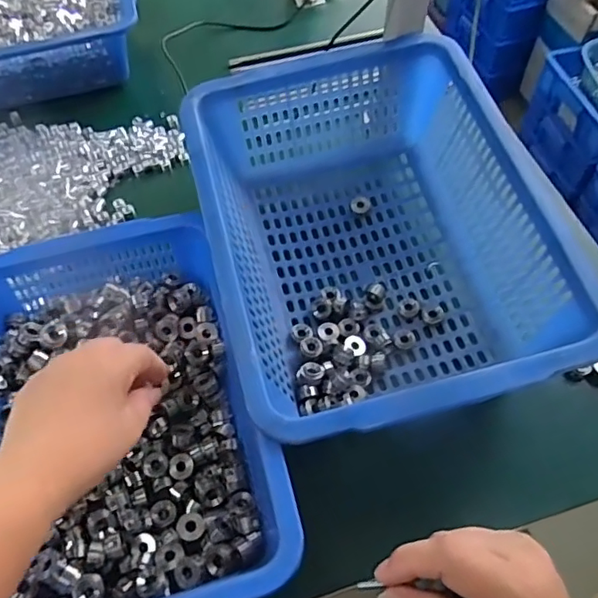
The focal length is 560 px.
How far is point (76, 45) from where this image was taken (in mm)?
664

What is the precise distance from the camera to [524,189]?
45.8cm

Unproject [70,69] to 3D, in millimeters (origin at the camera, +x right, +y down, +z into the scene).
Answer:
(-275, -276, 682)

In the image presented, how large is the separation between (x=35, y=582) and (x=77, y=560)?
2.8 cm

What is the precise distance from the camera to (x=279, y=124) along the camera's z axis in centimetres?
57.5

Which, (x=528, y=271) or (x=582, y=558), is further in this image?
(x=582, y=558)

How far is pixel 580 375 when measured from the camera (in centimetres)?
49.3

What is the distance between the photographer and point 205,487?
42.2cm

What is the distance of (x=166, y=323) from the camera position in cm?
47.4

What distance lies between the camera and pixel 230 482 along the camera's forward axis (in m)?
0.42

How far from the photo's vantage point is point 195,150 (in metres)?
0.49

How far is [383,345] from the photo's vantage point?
501mm

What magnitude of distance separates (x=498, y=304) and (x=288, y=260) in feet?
0.67

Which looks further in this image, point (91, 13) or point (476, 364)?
point (91, 13)

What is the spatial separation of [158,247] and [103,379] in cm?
19.2

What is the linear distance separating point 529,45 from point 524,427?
1721 mm

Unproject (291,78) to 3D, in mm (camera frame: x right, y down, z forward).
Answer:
(-7, -213, 548)

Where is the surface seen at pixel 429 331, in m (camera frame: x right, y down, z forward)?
(0.122, 0.031, 0.523)

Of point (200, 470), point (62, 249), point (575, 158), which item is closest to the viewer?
point (200, 470)

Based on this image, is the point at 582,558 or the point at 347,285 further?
the point at 582,558

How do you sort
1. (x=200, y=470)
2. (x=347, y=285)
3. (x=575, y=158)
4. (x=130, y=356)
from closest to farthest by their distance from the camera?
1. (x=130, y=356)
2. (x=200, y=470)
3. (x=347, y=285)
4. (x=575, y=158)

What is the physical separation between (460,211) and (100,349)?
35.8 centimetres

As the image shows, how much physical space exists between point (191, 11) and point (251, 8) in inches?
3.55
